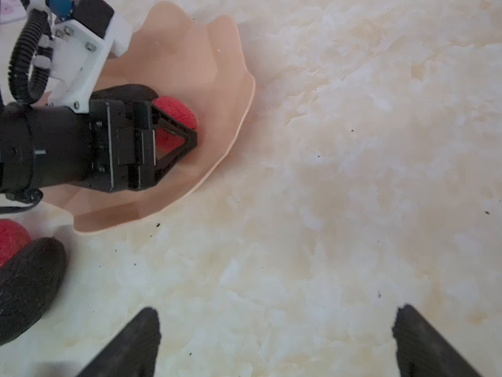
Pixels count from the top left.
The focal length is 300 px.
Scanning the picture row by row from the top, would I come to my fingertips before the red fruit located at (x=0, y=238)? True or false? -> false
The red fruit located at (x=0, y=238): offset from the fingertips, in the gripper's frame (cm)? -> left 26.9cm, then down 11.6cm, then forward 16.9cm
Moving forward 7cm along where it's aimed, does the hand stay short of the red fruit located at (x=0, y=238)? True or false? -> true
